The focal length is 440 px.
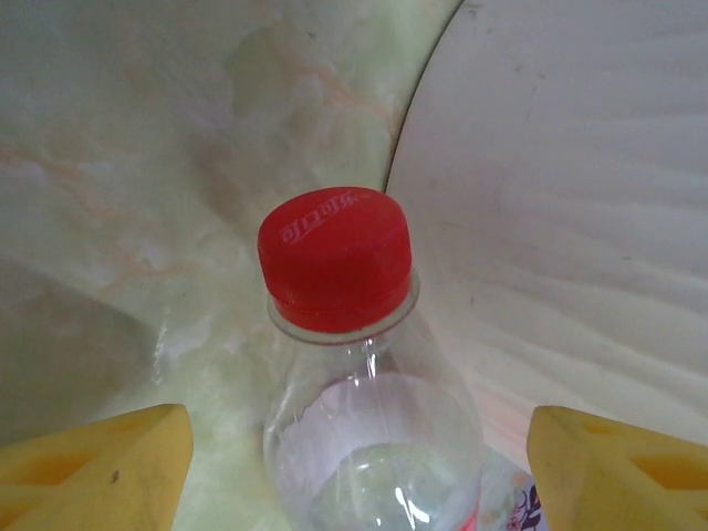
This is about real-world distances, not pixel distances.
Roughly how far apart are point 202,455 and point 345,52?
11.7cm

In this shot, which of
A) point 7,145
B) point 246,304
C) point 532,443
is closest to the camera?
point 7,145

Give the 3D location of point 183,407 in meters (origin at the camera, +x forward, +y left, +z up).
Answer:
(0.090, 0.035, -0.030)

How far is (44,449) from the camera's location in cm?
7.0

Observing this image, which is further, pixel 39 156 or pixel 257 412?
pixel 257 412

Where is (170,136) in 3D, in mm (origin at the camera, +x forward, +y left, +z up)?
(87, 37, 26)

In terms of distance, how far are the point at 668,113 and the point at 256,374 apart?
0.121 metres

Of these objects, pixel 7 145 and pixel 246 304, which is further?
pixel 246 304

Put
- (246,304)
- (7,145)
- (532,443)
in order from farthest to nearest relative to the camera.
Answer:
(246,304), (532,443), (7,145)

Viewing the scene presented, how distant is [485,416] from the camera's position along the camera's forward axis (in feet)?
0.435

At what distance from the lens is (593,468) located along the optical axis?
0.232 feet

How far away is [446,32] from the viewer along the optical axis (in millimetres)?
140

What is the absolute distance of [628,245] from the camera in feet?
0.310

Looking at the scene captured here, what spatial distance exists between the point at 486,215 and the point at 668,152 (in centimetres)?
4.1

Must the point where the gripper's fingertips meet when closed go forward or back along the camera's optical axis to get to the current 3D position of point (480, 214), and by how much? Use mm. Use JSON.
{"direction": "forward", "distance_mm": 21}

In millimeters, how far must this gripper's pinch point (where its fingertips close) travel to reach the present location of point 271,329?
42

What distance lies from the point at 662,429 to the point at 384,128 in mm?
106

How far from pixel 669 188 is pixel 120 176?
0.366ft

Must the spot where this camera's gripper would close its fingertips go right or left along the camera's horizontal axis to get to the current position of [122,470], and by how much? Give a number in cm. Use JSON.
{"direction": "left", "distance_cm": 3.7}

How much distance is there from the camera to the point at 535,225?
107 mm

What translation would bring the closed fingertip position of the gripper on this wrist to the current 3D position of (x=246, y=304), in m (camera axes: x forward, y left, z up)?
(0.021, 0.030, 0.019)

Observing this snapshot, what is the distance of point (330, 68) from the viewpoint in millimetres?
113

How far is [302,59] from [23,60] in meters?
0.058

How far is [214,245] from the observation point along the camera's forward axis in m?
0.103

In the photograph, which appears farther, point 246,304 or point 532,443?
point 246,304

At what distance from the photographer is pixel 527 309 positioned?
0.111m

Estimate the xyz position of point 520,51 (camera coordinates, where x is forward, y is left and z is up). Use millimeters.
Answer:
(120, -46, 59)
